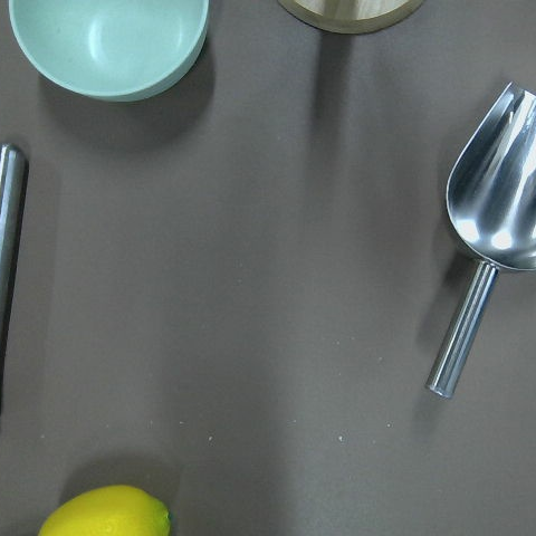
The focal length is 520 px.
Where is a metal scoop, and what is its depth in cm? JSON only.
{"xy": [517, 187], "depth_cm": 37.7}
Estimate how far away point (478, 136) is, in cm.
36.7
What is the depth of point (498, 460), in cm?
38.7
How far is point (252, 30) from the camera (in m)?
0.403
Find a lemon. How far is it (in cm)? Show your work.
Location: (113, 510)
Edge pixels: (56, 510), (166, 510)
Apparent size = 166 − 56 = 110 px
Actual size ≈ 7.1 cm
Distance = focal length × actual size / apparent size = 520 × 7.1 / 110 = 33.6 cm
